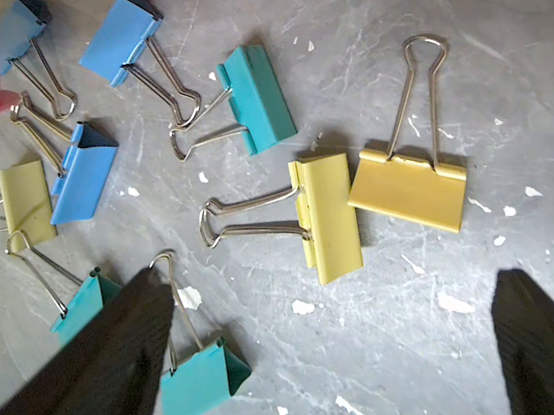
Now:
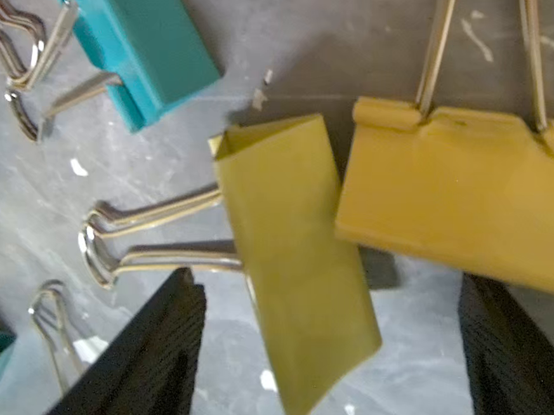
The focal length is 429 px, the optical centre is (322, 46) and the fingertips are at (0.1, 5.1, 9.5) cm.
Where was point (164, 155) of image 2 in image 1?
[258, 172]
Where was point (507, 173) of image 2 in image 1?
[420, 182]
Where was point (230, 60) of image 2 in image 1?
[301, 125]
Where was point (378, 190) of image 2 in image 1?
[368, 185]
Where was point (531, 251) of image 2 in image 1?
[424, 211]
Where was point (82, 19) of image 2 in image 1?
[233, 98]
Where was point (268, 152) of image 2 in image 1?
[322, 165]
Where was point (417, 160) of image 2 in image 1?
[385, 174]
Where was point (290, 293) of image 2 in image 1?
[327, 229]
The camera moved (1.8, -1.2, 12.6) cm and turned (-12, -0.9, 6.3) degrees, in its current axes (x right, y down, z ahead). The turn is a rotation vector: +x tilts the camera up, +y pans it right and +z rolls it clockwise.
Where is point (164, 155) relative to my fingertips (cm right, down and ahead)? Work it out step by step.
Match in image 1: (258, 172)
Lens distortion: small
With the camera's turn undone = (258, 172) rotated by (12, 0.9, -6.3) degrees = (276, 84)
Disparity in x = 276 - 164 = 112 px
Pixels from centre = 276 - 322 = -46 px
Depth = (focal length × move right - pixels from centre × move ahead) / disparity = (429 × 1.8 - (-46) × 12.6) / 112 = (772.2 - (-579.6)) / 112 = 1351.8 / 112 = 12.1 cm
Right of the camera ≈ -4.5 cm
Down from the camera ≈ 2.9 cm
From the fingertips = (right, down, depth) - fingertips = (-4.5, 2.9, 12.1) - (0.1, 5.1, 9.5) = (-4.6, -2.2, 2.6) cm
If I closed now, would that point be between the fingertips? no
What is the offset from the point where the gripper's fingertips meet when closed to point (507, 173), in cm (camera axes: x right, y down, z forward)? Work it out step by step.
Match in image 1: (420, 182)
Lens distortion: small, but non-square pixels can throw off triangulation
Estimated depth ≈ 8.2 cm
Right of the camera = (x - centre x) × depth / focal length = (507 - 322) × 8.2 / 429 = 3.5 cm
Down from the camera = (y - centre y) × depth / focal length = (173 - 46) × 8.2 / 429 = 2.4 cm
From the fingertips = (right, down, depth) - fingertips = (3.5, 2.4, 8.2) - (0.1, 5.1, 9.5) = (3.4, -2.7, -1.3) cm
If I closed now, would that point be between the fingertips? no
